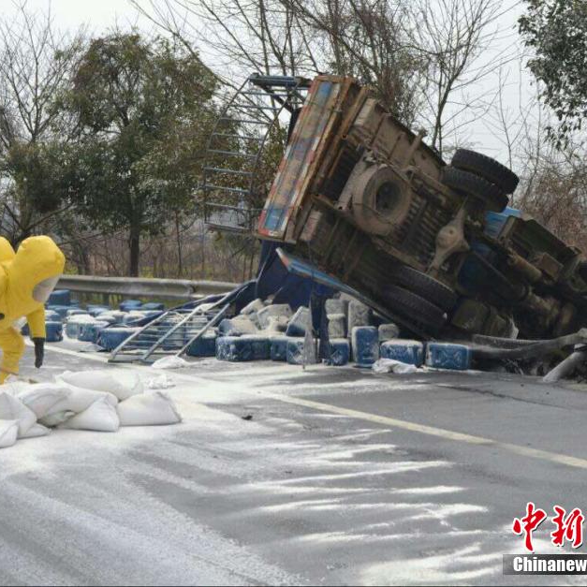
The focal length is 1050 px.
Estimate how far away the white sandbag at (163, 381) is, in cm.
998.4
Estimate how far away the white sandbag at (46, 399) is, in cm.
755.5
